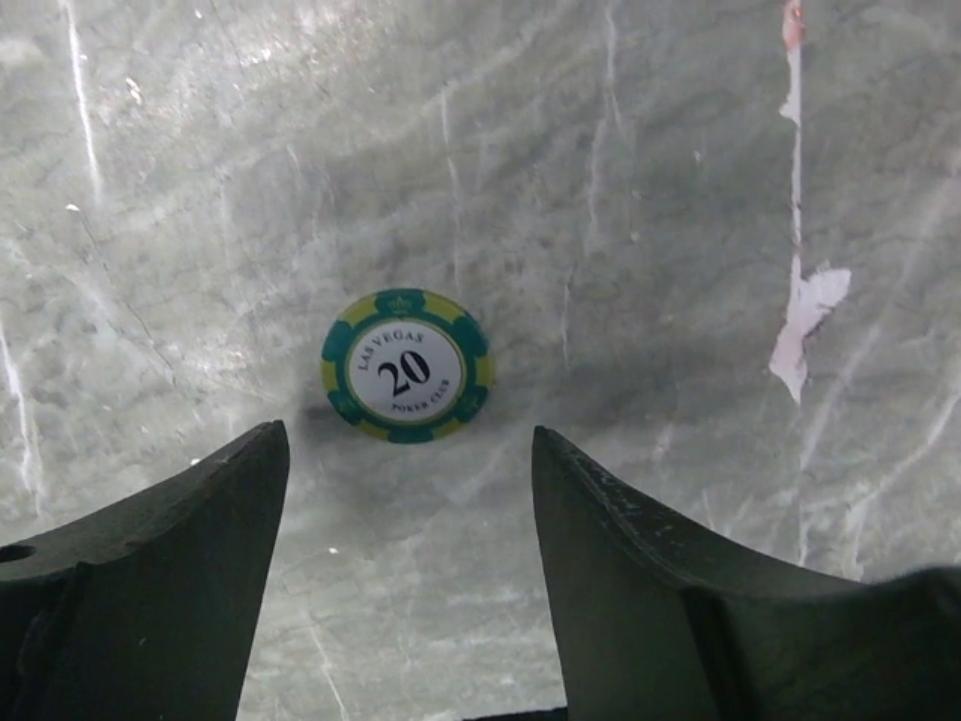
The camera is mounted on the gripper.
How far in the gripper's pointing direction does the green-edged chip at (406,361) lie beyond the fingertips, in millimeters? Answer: 16 millimeters
